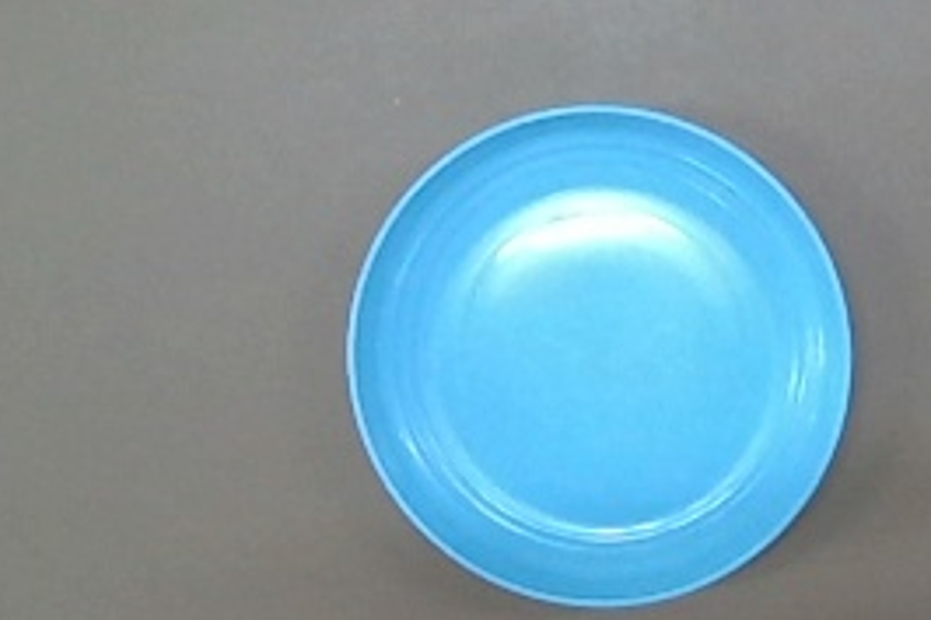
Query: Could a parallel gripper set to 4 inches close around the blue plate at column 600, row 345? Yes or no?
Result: no
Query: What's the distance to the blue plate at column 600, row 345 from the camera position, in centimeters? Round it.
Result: 55 centimeters
